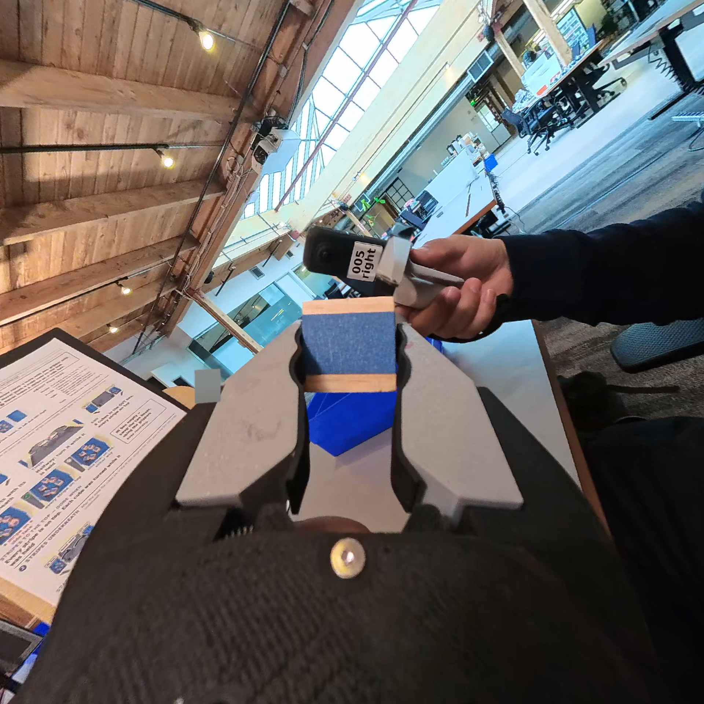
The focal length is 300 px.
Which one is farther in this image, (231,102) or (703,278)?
(231,102)

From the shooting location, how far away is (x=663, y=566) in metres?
0.288

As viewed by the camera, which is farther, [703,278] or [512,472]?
[703,278]

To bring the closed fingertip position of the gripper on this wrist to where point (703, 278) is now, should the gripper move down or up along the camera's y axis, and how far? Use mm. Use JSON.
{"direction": "up", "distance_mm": 54}

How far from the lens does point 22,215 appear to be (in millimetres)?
2660

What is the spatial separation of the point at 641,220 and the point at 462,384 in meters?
0.365

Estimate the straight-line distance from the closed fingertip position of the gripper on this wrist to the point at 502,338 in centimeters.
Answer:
40.0

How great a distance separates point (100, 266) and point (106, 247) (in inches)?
11.26

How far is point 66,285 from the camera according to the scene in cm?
374.3

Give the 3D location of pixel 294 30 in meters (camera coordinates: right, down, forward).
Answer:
(-0.650, -3.666, 3.365)

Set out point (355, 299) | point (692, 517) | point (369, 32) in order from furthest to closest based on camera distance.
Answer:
point (369, 32) → point (692, 517) → point (355, 299)

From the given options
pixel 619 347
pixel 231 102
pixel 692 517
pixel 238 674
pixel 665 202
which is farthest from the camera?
pixel 231 102

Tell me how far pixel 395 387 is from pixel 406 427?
40 mm

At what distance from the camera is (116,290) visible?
4.993 meters

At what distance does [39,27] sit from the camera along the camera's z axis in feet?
6.287

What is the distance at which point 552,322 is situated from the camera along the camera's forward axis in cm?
164.9

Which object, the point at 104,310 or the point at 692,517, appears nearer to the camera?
the point at 692,517

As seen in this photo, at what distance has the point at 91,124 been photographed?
2.618 metres

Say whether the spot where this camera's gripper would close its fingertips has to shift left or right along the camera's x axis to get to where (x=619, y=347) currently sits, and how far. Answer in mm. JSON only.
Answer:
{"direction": "right", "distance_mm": 362}

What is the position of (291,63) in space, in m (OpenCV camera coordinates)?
(-0.735, -3.498, 3.579)

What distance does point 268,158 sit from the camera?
3.584 meters

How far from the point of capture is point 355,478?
0.489 metres

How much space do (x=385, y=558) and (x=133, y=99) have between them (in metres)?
3.794

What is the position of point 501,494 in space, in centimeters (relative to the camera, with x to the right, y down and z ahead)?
(3.2, 3.0, 6.3)

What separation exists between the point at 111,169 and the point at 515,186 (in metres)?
5.351

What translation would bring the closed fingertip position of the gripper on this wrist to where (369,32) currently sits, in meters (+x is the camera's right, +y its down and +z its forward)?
(0.284, -5.190, 4.652)

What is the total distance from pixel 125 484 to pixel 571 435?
0.341m
